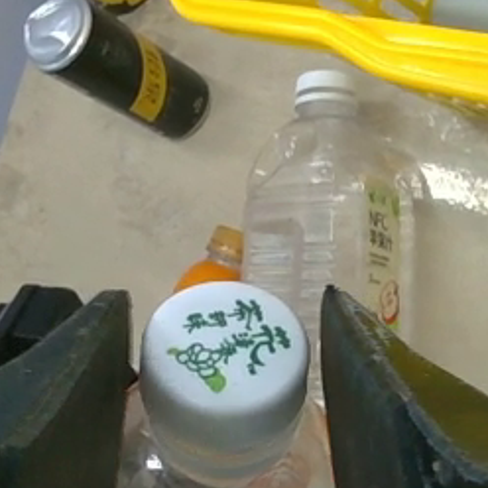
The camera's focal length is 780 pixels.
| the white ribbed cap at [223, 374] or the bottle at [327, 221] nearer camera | the white ribbed cap |
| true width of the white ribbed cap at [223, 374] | 1.1 inches |
